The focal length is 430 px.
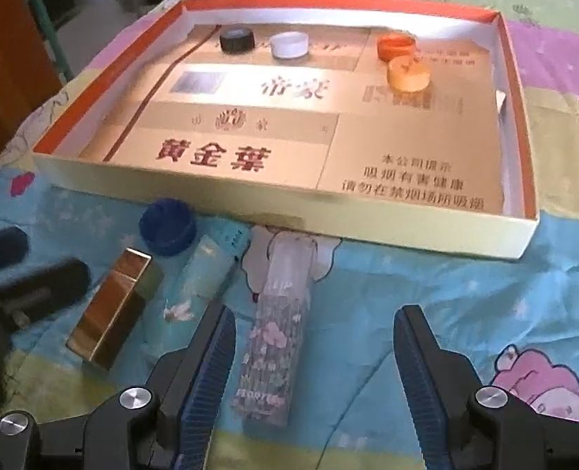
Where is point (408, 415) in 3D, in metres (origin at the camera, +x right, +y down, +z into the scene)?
(0.047, 0.073, 0.158)

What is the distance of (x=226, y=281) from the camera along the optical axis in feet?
0.673

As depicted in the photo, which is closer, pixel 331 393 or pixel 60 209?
pixel 331 393

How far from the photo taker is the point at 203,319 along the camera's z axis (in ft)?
0.370

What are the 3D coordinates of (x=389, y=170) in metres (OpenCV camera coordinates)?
(0.056, -0.036, 0.235)

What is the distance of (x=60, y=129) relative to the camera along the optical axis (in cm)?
26.8

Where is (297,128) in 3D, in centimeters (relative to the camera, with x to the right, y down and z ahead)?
(0.5, -6.7, 26.5)

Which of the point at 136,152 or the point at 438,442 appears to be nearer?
the point at 438,442

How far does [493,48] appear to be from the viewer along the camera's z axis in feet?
0.954

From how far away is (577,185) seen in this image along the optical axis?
8.42 inches

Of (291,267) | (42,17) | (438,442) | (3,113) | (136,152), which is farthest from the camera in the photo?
(42,17)

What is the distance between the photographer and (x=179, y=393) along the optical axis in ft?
0.273

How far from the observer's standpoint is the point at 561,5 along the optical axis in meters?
0.370

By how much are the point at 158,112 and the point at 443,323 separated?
0.786 feet

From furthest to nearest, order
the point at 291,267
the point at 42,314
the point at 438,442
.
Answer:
the point at 291,267 > the point at 42,314 > the point at 438,442

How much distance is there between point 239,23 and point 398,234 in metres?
0.286

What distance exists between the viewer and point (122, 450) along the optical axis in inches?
2.58

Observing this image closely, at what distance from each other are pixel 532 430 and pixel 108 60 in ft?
1.425

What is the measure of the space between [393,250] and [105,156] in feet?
0.668

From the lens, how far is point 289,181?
24.2cm

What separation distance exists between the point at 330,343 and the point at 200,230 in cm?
9.5

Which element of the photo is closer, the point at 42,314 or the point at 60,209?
the point at 42,314

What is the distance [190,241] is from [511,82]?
0.734 feet
